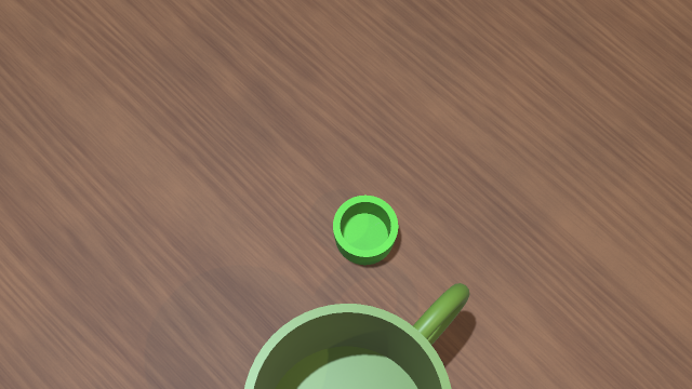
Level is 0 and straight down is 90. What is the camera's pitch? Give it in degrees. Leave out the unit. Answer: 69
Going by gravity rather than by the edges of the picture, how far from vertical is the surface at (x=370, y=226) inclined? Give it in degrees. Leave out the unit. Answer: 90
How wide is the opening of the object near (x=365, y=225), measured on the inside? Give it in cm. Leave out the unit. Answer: 3
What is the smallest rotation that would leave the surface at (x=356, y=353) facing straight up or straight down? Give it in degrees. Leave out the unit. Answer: 1
